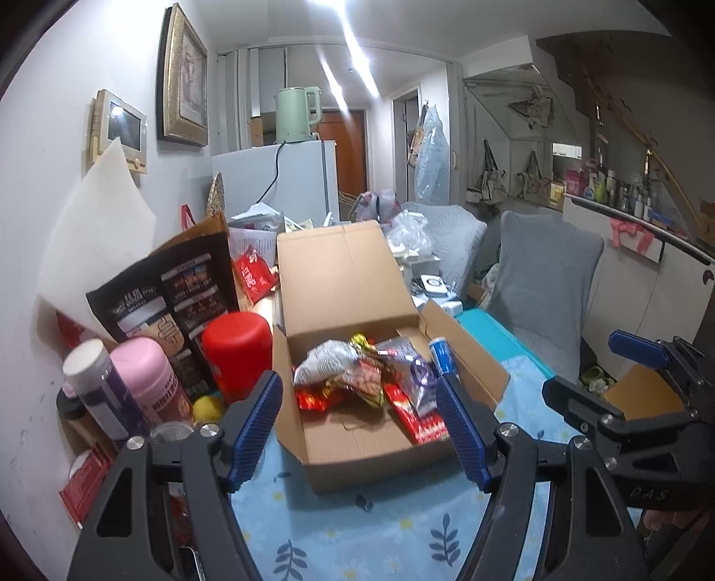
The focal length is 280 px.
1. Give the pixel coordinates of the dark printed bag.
<170, 294>
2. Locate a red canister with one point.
<237, 348>
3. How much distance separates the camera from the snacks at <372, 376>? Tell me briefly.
Roughly 0.374 m.
